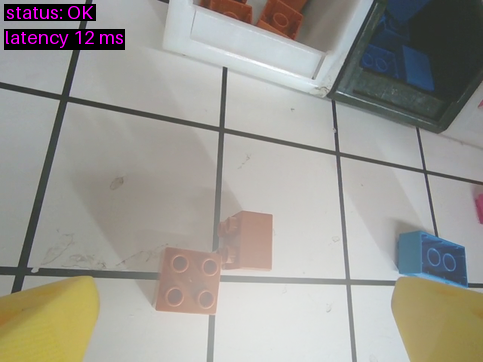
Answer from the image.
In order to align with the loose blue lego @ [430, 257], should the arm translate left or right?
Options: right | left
right
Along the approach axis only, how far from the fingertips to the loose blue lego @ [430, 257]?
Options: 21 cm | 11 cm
11 cm
